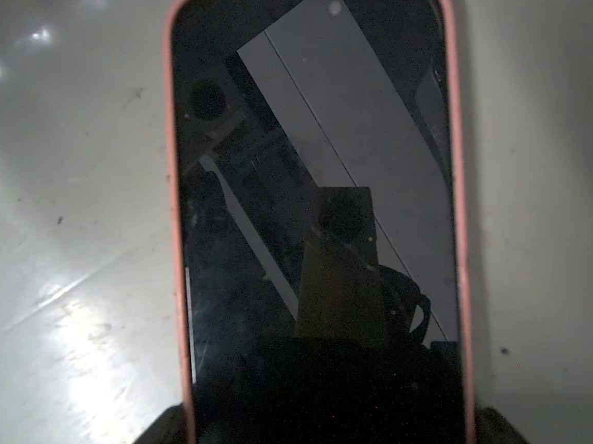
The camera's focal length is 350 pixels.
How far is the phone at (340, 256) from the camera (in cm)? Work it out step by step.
Actual size ≈ 7.6 cm
Edge pixels: (175, 265), (465, 251)
Size in pixels = √((465 − 175)² + (265 − 251)²) = 290 px
Distance from the camera = focal length × actual size / size in pixels = 350 × 7.6 / 290 = 9.2 cm
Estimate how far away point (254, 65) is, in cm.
9.1
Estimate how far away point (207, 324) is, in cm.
9.1
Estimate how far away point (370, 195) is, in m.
0.090
